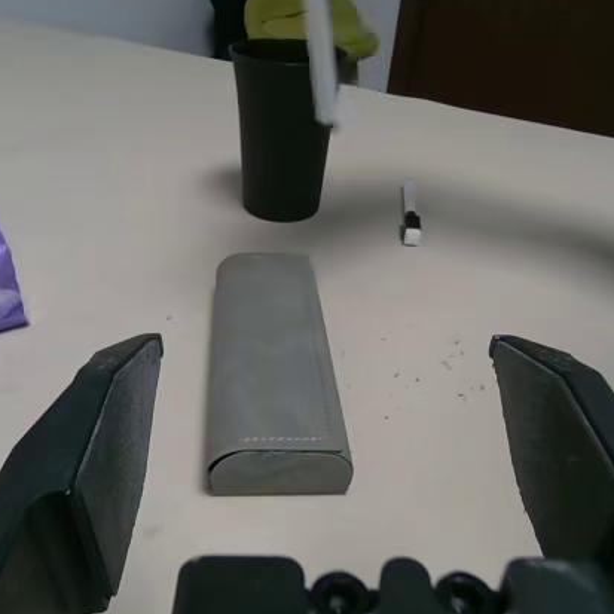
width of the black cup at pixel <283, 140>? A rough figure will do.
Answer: 59 mm.
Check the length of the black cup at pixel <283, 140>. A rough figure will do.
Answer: 131 mm.
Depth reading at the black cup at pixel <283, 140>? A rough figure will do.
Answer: 401 mm.
